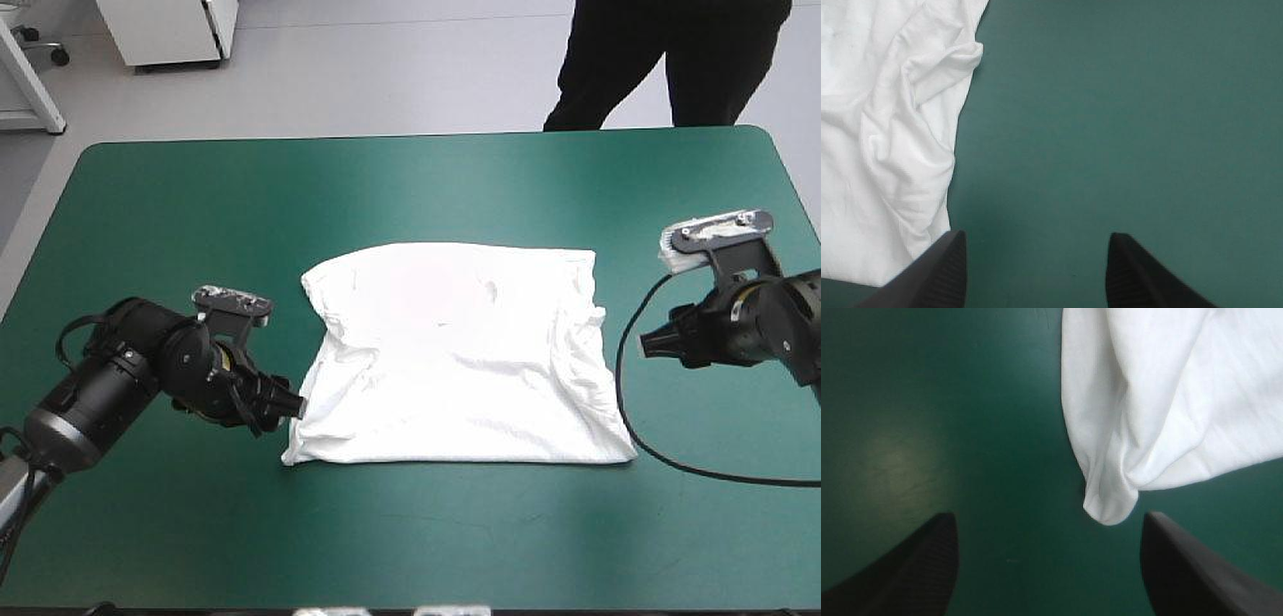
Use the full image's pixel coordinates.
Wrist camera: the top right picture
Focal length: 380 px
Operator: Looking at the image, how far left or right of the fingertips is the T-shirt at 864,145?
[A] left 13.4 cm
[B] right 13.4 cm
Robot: A
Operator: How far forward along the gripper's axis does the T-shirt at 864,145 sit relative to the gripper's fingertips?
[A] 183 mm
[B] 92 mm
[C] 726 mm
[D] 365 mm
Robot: A
